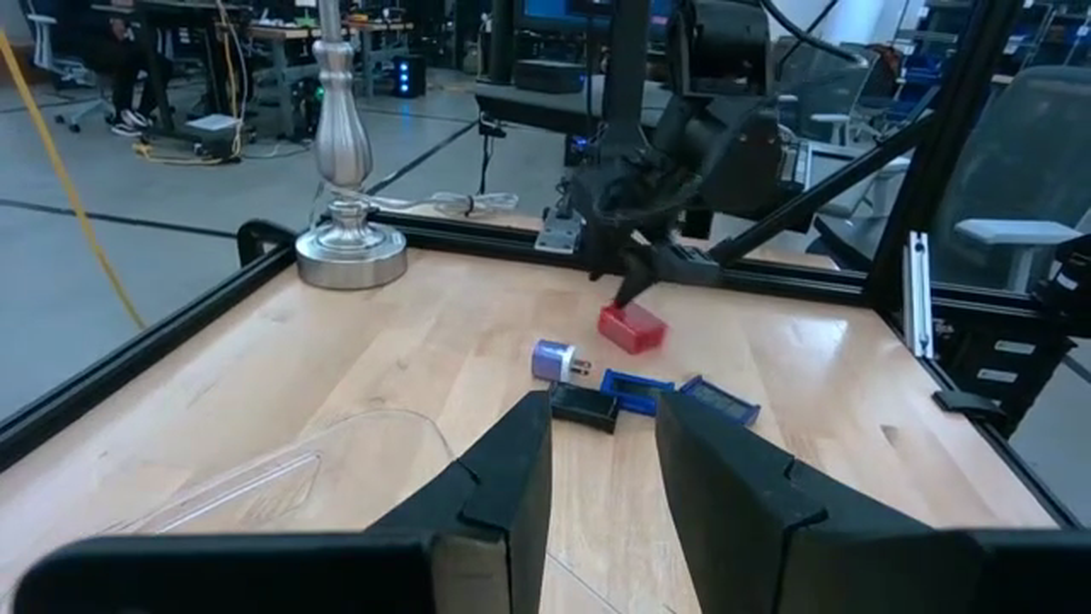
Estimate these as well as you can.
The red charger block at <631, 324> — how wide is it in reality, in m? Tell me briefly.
About 0.068 meters, judging by the image.
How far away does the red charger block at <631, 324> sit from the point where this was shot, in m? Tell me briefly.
Roughly 0.557 meters from the viewpoint.
